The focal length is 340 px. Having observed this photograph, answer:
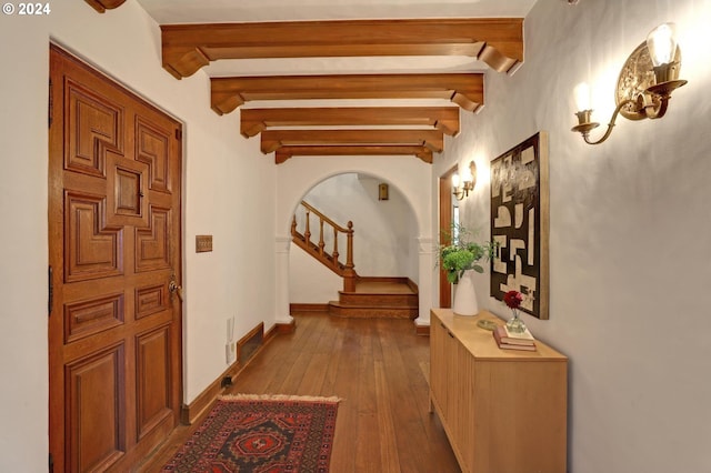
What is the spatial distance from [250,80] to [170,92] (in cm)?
76

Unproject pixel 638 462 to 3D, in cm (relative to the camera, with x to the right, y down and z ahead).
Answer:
(99, 79, 120)

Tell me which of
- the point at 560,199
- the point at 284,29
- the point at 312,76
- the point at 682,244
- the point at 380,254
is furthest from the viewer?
the point at 380,254

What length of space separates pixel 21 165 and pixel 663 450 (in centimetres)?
244

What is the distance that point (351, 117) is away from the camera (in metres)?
3.62

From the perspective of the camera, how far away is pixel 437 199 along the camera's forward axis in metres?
4.81

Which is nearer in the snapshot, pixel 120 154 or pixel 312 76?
pixel 120 154

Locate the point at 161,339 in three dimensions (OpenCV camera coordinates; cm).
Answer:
(-130, 69, 230)

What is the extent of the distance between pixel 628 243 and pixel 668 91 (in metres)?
0.53

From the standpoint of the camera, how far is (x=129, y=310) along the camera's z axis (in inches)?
77.9

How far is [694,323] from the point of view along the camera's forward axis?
0.99 m

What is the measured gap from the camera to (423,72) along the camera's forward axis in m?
2.81

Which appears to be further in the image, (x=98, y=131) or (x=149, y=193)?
(x=149, y=193)

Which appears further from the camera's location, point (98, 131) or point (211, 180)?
point (211, 180)

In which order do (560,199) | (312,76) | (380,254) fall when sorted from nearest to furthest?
(560,199), (312,76), (380,254)

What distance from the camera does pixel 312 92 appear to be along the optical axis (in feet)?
9.55

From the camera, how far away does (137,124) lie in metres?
2.04

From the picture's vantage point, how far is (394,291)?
6297 mm

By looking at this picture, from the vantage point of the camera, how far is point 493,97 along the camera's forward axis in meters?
2.58

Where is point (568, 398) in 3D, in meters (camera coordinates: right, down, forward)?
(1.00, 0.76, 1.60)

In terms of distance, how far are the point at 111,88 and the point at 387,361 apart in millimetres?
3423

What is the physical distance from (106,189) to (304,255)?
4.68m

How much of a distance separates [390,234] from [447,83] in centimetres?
497
